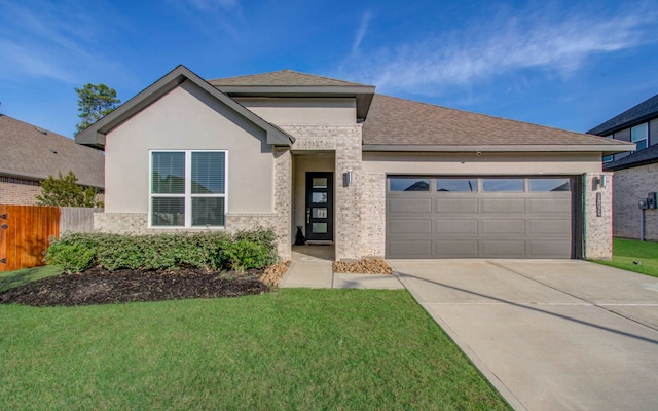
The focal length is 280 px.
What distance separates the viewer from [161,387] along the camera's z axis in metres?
2.59

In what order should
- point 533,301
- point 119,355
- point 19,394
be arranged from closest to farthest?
point 19,394
point 119,355
point 533,301

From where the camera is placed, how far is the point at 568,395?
2.60 m

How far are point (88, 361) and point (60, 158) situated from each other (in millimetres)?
16883

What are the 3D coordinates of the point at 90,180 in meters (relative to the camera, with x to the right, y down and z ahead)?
(-13.24, -1.40, 15.84)

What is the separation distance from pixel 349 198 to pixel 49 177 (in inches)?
439

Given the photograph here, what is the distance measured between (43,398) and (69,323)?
6.31 ft

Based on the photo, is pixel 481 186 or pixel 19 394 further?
pixel 481 186

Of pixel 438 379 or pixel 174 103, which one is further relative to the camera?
pixel 174 103

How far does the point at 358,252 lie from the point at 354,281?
1807 millimetres

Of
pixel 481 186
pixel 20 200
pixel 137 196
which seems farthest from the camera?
pixel 20 200

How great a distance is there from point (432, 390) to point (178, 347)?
9.07ft

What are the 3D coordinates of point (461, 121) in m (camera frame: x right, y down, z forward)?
(4.83, -3.06, 10.41)

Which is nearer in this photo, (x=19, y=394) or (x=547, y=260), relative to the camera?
(x=19, y=394)

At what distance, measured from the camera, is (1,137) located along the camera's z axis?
12555 mm

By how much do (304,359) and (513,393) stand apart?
1.99 meters

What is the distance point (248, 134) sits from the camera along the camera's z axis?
7477mm

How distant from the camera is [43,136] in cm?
1524

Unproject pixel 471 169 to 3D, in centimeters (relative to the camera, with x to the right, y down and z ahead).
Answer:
(444, -114, 889)

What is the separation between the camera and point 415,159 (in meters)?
8.85

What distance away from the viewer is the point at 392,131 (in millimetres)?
9477

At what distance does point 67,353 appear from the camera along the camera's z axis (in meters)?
3.16

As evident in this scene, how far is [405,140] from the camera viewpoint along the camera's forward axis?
8.84 metres
